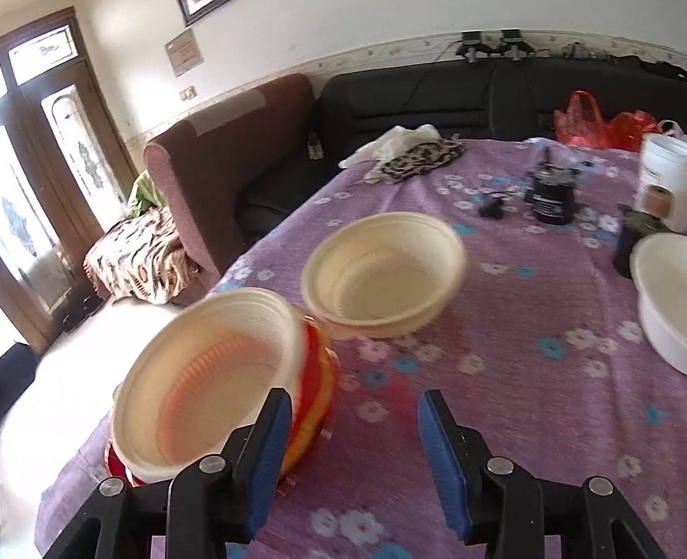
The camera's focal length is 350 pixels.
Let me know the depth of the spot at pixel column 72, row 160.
226.6 cm
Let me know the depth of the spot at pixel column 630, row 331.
21.8 cm
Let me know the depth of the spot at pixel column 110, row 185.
265.7 cm
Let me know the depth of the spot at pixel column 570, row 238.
33.3 cm
